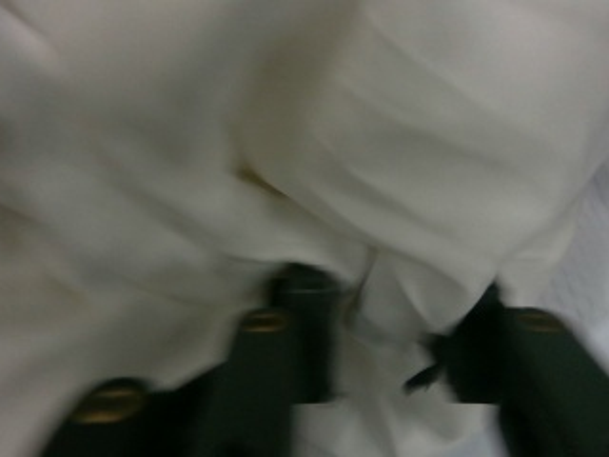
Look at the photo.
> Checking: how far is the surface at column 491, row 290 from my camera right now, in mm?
86 millimeters or so.
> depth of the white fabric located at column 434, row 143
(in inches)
Roughly 3.4 inches from the viewpoint.
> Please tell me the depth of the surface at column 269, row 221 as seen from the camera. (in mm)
Maybe 96 millimeters.
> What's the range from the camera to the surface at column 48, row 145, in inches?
It's 4.1 inches away.
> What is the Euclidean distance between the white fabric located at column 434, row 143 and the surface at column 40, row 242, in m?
The distance is about 0.105 meters.
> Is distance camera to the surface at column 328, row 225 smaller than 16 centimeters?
Yes
